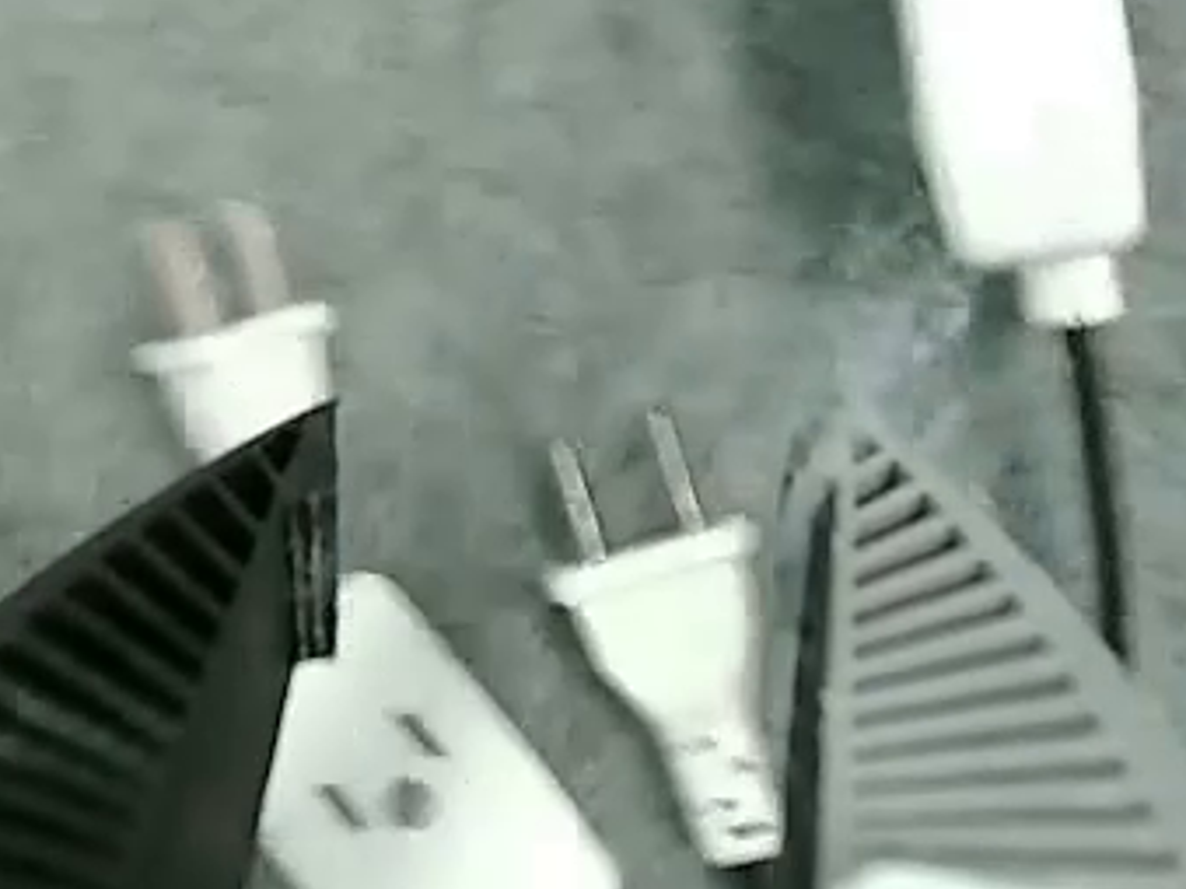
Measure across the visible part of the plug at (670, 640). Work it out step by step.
Actual span ~ 2.0 cm
Opposite edges: (586, 647), (757, 633)
Span in pixels = sqrt((757 - 586)**2 + (647 - 633)**2) = 172 px
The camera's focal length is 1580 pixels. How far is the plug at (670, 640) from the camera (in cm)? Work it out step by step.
Depth = focal length * actual span / span in pixels = 1580 * 2.0 / 172 = 18.4 cm
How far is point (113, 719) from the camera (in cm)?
9.5
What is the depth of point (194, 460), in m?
0.218
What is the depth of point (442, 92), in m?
0.208
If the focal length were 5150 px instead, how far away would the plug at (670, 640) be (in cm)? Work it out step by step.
Depth = focal length * actual span / span in pixels = 5150 * 2.0 / 172 = 59.9 cm
